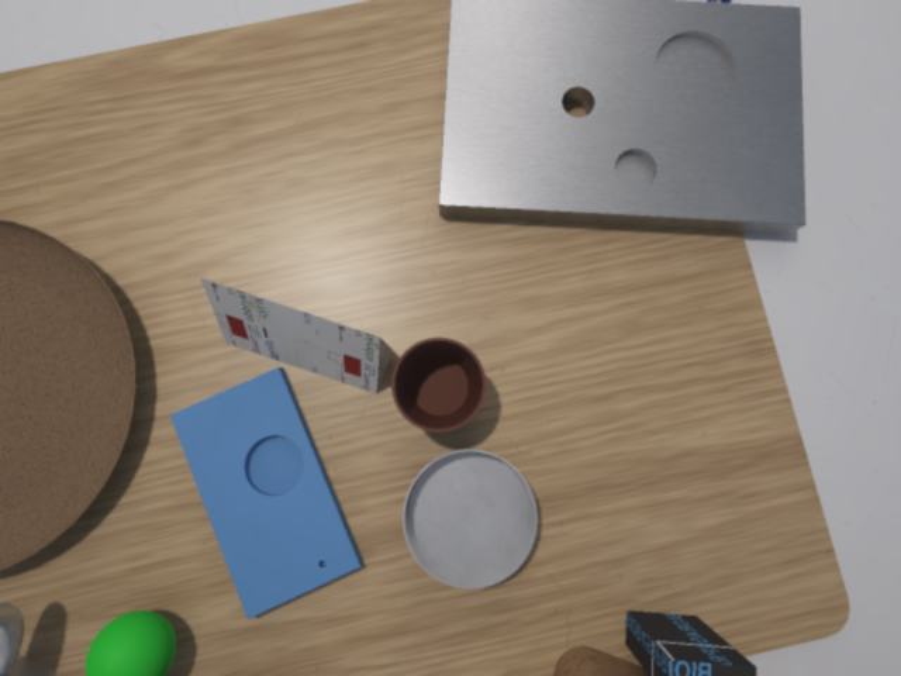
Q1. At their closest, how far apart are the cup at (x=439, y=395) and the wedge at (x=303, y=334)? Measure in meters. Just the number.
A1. 0.010

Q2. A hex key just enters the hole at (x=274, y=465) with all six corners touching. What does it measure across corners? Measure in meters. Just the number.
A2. 0.034

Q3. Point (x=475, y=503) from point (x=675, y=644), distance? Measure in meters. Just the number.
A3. 0.119

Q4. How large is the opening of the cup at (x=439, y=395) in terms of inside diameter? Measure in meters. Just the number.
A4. 0.045

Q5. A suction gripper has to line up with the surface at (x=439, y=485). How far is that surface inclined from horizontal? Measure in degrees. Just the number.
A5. 0

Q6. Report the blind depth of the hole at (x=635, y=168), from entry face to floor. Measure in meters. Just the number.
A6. 0.006

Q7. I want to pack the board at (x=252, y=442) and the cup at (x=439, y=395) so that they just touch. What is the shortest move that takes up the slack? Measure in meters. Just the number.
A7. 0.059

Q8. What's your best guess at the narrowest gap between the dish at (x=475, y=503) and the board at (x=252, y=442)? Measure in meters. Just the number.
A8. 0.031

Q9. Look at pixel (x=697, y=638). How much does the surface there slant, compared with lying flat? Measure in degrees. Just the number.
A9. 90

